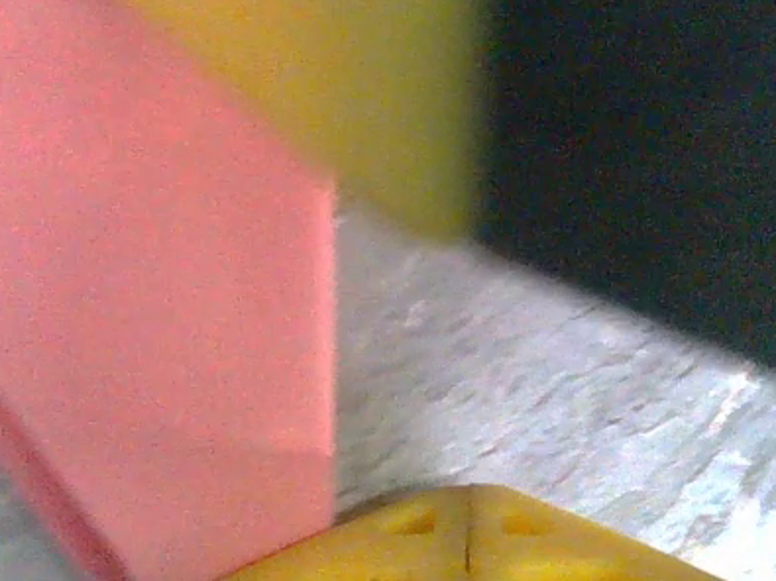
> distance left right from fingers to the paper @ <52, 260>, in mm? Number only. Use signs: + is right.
-32
